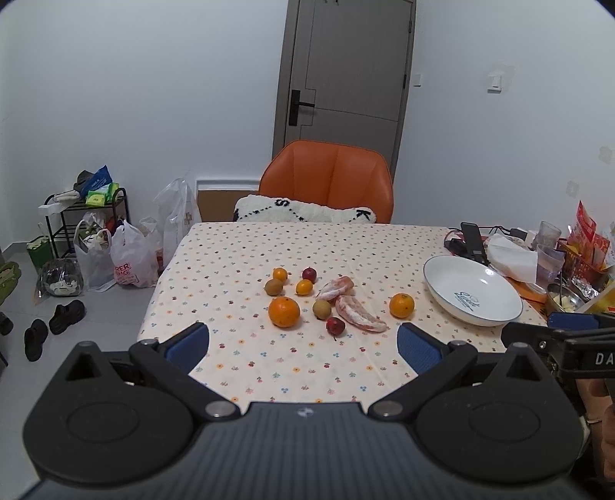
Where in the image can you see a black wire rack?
(78, 207)

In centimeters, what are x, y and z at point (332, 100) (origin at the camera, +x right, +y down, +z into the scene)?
(17.2, -101.4, 164.3)

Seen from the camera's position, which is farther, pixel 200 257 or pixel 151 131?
pixel 151 131

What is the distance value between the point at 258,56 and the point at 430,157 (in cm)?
122.0

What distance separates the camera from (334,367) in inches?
12.84

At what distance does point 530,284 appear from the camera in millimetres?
535

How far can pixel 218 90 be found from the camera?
4.859 ft

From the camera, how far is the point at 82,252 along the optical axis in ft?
4.306

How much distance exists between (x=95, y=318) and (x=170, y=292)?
1275 mm

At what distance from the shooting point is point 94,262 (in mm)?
1342

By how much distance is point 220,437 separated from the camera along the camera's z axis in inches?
1.92

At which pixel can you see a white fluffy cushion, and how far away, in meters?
[304, 210], 0.945 meters

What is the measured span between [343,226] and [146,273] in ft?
4.175

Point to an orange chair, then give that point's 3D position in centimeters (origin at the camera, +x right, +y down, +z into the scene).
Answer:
(327,181), at (7.8, -28.2, 102.5)

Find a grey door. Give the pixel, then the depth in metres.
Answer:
[346,73], 1.560 metres

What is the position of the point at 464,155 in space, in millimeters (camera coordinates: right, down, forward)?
(819, -529, 1253)

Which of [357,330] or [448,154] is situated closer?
[357,330]

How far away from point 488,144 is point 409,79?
912 millimetres

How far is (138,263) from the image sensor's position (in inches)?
55.11

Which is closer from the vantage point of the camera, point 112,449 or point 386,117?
point 112,449

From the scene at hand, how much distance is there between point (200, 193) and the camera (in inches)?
67.19
